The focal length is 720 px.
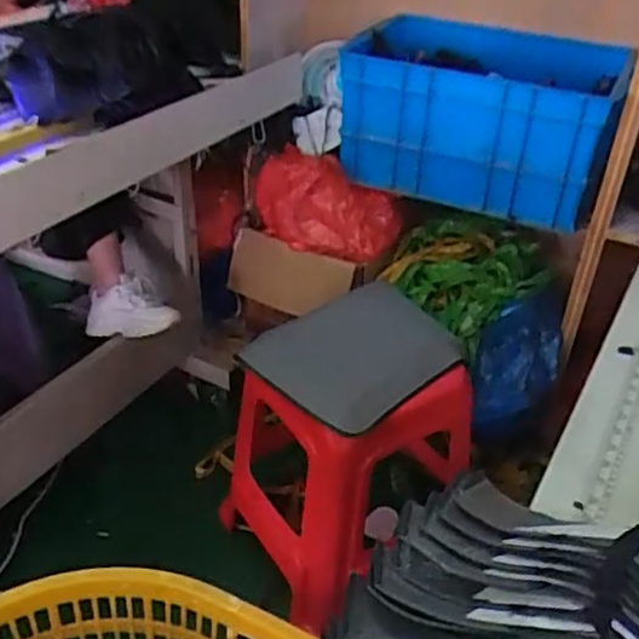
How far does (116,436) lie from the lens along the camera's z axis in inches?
66.82

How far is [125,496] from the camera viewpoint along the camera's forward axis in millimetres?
1652

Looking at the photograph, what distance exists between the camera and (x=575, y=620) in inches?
14.53

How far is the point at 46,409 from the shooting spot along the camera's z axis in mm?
1574

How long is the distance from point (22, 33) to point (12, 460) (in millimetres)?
1242

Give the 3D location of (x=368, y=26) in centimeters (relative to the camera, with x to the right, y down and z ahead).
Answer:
(8.9, -53.2, 129.9)

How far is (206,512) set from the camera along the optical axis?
66.68 inches

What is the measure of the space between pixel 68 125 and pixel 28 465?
0.733 meters

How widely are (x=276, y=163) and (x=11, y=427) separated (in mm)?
855

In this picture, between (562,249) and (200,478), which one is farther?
(200,478)

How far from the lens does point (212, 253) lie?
2427 millimetres

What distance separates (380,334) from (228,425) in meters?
0.620

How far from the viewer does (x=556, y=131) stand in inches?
47.87

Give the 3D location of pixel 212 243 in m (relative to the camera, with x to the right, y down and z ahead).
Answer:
(-0.336, -0.237, 2.251)

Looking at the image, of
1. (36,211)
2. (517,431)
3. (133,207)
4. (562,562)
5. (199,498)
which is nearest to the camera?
(562,562)

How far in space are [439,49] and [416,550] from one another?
1165 mm

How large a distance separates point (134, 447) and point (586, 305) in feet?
3.494

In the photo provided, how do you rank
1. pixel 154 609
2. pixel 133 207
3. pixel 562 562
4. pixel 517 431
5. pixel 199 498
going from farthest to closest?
pixel 133 207
pixel 199 498
pixel 517 431
pixel 154 609
pixel 562 562

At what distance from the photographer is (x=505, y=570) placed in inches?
16.46

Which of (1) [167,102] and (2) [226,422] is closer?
(1) [167,102]

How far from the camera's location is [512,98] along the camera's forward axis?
1208mm

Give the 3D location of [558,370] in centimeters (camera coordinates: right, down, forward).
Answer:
(50.4, 10.8, 151.1)

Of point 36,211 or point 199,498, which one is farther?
point 199,498
